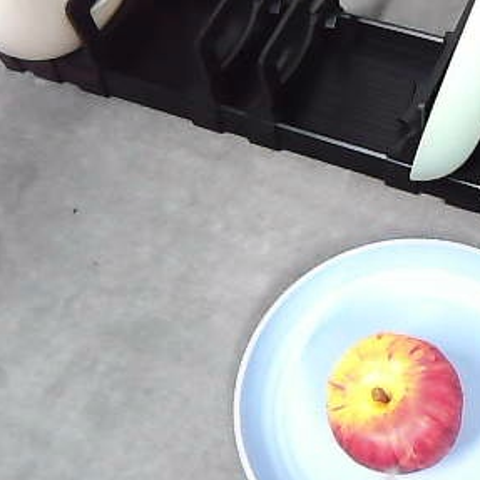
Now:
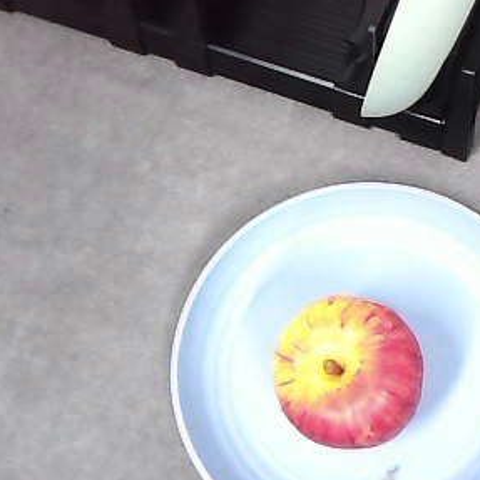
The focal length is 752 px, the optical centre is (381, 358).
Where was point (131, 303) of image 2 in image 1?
[200, 345]
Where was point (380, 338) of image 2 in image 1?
[423, 369]
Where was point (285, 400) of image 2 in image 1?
[336, 424]
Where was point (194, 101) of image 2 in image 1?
[264, 171]
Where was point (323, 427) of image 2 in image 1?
[370, 449]
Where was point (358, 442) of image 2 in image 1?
[402, 464]
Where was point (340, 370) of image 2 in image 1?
[386, 398]
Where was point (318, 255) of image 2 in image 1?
[369, 303]
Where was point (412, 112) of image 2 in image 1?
[455, 179]
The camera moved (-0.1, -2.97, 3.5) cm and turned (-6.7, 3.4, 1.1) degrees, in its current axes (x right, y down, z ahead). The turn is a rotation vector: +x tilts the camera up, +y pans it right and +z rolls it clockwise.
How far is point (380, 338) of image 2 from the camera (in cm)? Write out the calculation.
Same point in image 1: (423, 369)
Lens distortion: small
Corrected for the turn = (423, 369) rotated by (6.7, -3.4, -1.1) degrees = (378, 280)
Shift in y = 280 - 338 = -58 px
Pixels from centre = 280 - 358 = -78 px
Depth = (focal length * move down - pixels from centre * move ahead) / shift = (752 * (-2.97) - (-78) * 3.5) / (-58) = (-2233.44 - (-273)) / (-58) = -1960.44 / (-58) = 33.8 cm
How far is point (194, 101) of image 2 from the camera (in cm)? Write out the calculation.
Same point in image 1: (264, 171)
Lens distortion: small
Corrected for the turn = (264, 171) rotated by (6.7, -3.4, -1.1) degrees = (208, 74)
Shift in y = 74 - 101 = -27 px
Pixels from centre = 74 - 358 = -284 px
Depth = (focal length * move down - pixels from centre * move ahead) / shift = (752 * (-2.97) - (-284) * 3.5) / (-27) = (-2233.44 - (-994)) / (-27) = -1239.44 / (-27) = 45.9 cm
